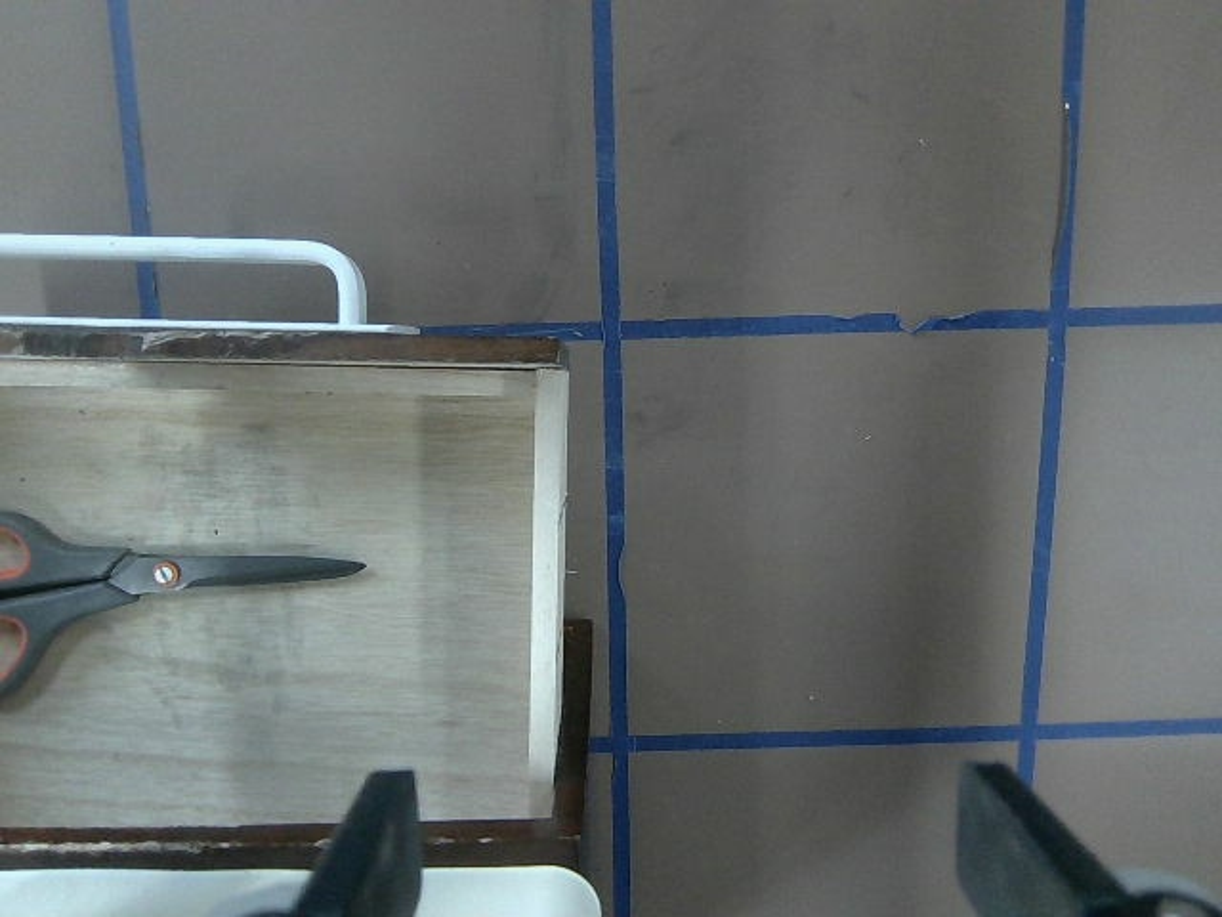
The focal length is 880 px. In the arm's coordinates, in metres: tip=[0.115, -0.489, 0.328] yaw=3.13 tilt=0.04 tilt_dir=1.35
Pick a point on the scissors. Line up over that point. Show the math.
Scissors: at (58, 583)
Spot straight below the gripper: (643, 486)
Gap right in the image ~ -0.234 m
Gap up in the image ~ -0.013 m
Image right, in the arm's axes = (cos(yaw), sin(yaw)) = (cos(3.13), sin(3.13)) = (-1.000, 0.012)
Image up, in the arm's axes = (-sin(yaw), cos(yaw)) = (-0.012, -1.000)
Move = gap right * image right + gap up * image up = -0.234 * (-1.000, 0.012) + (-0.013) * (-0.012, -1.000) = (0.234, 0.010) m
Target = tip + move = (0.115, -0.489) + (0.234, 0.010) = (0.349, -0.479) m
Length of the move = sqrt(0.234**2 + 0.010**2) = 0.234 m
Lined up already (within 0.02 m)? 0.234 >= 0.02, so no
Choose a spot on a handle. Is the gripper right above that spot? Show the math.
Handle: at (14, 243)
Spot straight below the gripper: (643, 486)
Gap right in the image ~ -0.226 m
Gap up in the image ~ 0.116 m
Image right, in the arm's axes = (cos(yaw), sin(yaw)) = (cos(3.13), sin(3.13)) = (-1.000, 0.012)
Image up, in the arm's axes = (-sin(yaw), cos(yaw)) = (-0.012, -1.000)
Move = gap right * image right + gap up * image up = -0.226 * (-1.000, 0.012) + 0.116 * (-0.012, -1.000) = (0.225, -0.119) m
Target = tip + move = (0.115, -0.489) + (0.225, -0.119) = (0.340, -0.608) m
Length of the move = sqrt(0.225**2 + (-0.119)**2) = 0.255 m
Lined up (within 0.02 m)? 0.255 >= 0.02, so no
